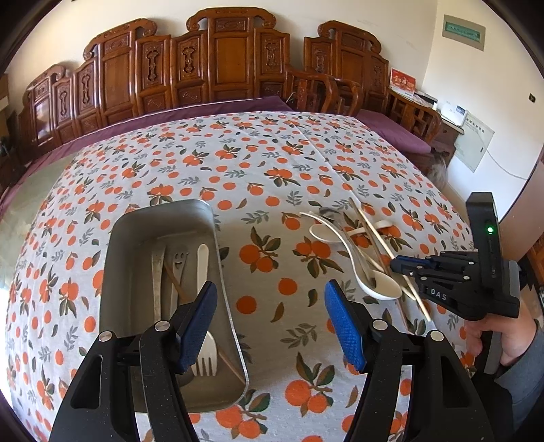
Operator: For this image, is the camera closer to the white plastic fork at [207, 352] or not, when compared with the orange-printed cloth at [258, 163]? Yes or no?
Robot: Yes
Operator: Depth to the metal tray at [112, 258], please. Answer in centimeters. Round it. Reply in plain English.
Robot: The metal tray at [112, 258] sits 17 cm from the camera.
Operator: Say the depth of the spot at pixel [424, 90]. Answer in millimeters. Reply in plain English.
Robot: The z-distance from the camera to the spot at pixel [424, 90] is 1219 mm.
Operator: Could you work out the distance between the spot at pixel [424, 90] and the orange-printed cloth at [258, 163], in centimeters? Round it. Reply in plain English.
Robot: Measured point to point, the spot at pixel [424, 90] and the orange-printed cloth at [258, 163] are 207 cm apart.
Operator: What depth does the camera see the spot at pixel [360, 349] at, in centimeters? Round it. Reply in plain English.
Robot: Seen from the camera, the spot at pixel [360, 349] lies at a depth of 6 cm.
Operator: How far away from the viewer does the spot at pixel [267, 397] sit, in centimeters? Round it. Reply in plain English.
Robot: From where the picture was taken, the spot at pixel [267, 397] is about 14 cm away.
